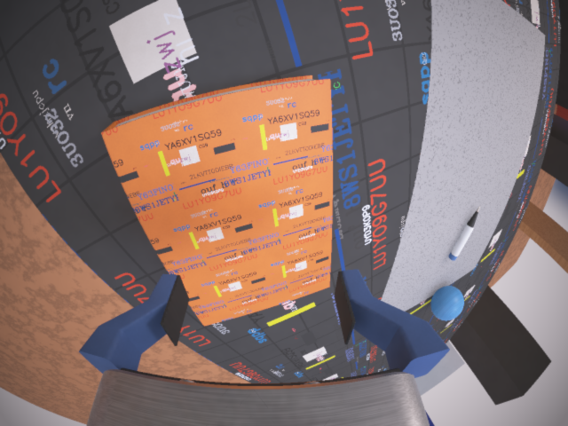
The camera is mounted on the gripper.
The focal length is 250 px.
Is it the case that the book located at (234, 192) is closer to the camera than the marker located at (463, 236)?
Yes
I'd like to know how much farther the ball located at (447, 303) is than point (303, 303) from where the camera is. Give it in millimetres.
The gap is 97 mm.
Which has more distance from the camera: point (181, 193) or point (520, 205)?
It would be point (520, 205).
